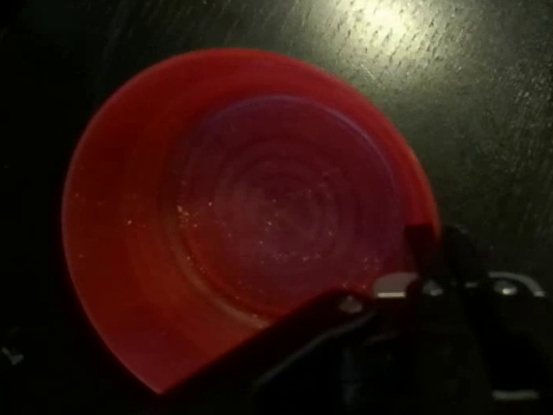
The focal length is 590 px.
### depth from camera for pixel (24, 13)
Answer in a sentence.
Seen from the camera, pixel (24, 13) lies at a depth of 282 millimetres.

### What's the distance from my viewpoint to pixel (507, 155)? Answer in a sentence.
The camera depth at pixel (507, 155) is 242 millimetres.

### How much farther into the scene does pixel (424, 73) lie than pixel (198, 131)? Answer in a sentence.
The extra depth of pixel (424, 73) over pixel (198, 131) is 55 millimetres.

